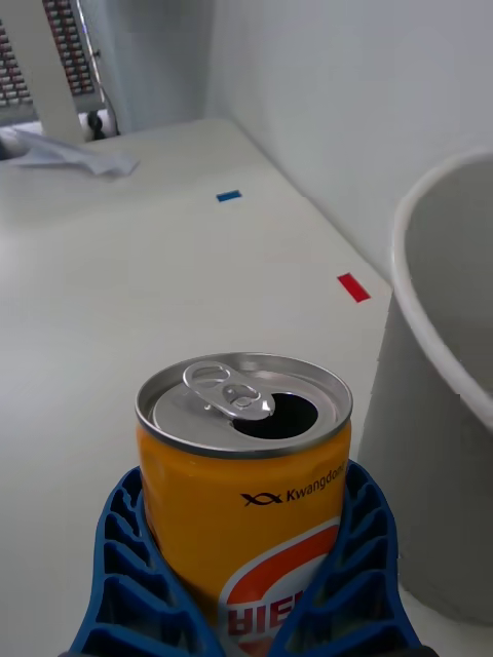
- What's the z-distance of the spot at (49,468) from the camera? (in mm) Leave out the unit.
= 326
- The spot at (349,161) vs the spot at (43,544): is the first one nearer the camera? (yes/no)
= no
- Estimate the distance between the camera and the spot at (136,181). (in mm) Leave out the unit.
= 590
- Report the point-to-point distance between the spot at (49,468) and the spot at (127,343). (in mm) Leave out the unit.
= 133
